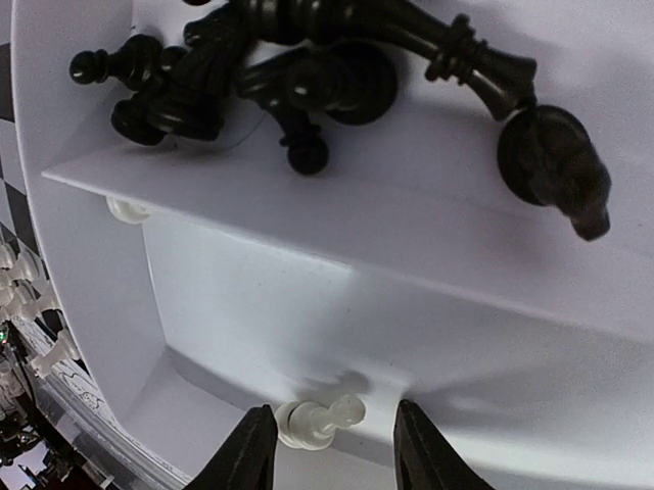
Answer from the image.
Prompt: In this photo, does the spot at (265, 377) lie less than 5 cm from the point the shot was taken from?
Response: No

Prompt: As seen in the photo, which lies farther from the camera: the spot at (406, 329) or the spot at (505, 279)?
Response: The spot at (406, 329)

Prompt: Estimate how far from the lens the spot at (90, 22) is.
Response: 6.2 cm

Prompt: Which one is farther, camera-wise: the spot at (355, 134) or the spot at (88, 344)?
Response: The spot at (88, 344)

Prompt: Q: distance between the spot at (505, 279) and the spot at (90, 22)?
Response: 10.5 cm

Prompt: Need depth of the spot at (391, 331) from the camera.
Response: 8.2 cm

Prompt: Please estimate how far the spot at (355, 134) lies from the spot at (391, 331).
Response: 4.7 cm

